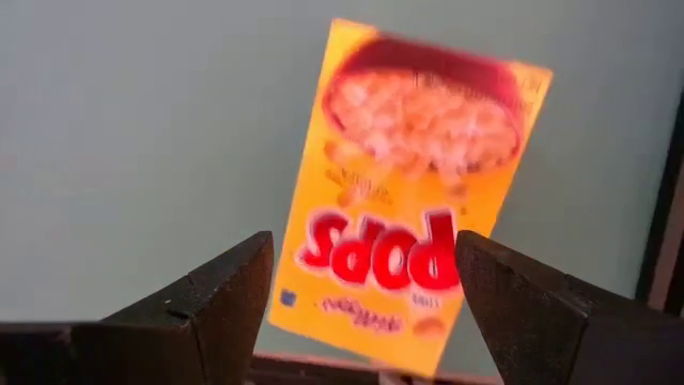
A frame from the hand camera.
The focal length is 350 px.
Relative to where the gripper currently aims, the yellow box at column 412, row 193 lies 0.015 m right and 0.012 m up.
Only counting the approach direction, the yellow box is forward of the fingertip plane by 0.022 m.
